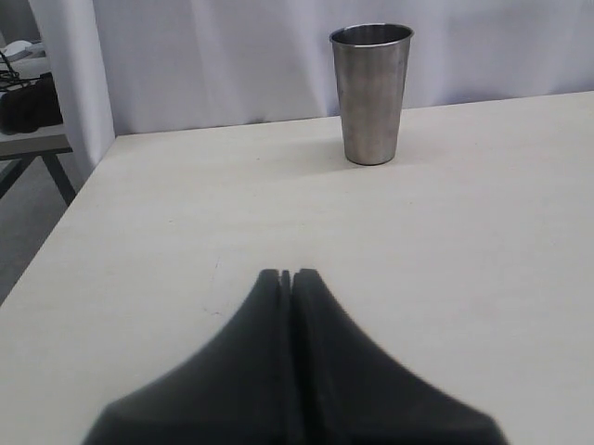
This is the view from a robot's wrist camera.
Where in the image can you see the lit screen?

No lit screen visible

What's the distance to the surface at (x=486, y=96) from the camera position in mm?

686

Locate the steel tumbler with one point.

(x=372, y=93)

